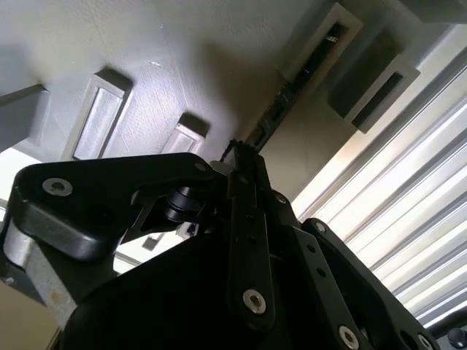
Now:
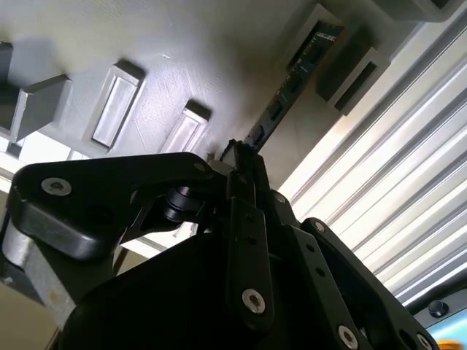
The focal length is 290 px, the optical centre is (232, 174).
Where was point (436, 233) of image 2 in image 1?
[457, 257]
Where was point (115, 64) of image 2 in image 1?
[97, 73]
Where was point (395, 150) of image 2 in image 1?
[416, 168]
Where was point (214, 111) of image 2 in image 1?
[211, 126]
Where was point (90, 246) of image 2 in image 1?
on the gripper
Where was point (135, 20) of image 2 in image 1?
[119, 22]
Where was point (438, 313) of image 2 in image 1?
[460, 344]
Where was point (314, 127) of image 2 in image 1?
[325, 144]
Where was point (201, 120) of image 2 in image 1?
[196, 137]
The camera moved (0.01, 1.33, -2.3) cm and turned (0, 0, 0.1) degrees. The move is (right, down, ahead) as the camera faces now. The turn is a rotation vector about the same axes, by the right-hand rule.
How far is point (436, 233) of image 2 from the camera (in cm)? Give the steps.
Same point in image 1: (457, 257)
Lens distortion: small
Corrected for the turn = (457, 257) rotated by (0, 0, -0.1) degrees = (457, 257)
Disparity in y = 257 - 233 = 24 px
Pixels from centre = 257 - 174 = 83 px
Depth = (focal length * move down - pixels from centre * move ahead) / disparity = (290 * 1.33 - 83 * (-2.3)) / 24 = (385.7 - (-190.9)) / 24 = 576.6 / 24 = 24.0 cm
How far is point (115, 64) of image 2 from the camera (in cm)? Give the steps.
Same point in image 1: (97, 73)
Lens distortion: small
Corrected for the turn = (97, 73) rotated by (0, 0, -0.1) degrees = (97, 73)
Disparity in x = 97 - 115 = -18 px
Pixels from centre = 97 - 232 = -135 px
Depth = (focal length * move right - pixels from centre * move ahead) / disparity = (290 * 0.01 - (-135) * (-2.3)) / (-18) = (2.9 - 310.5) / (-18) = -307.6 / (-18) = 17.1 cm
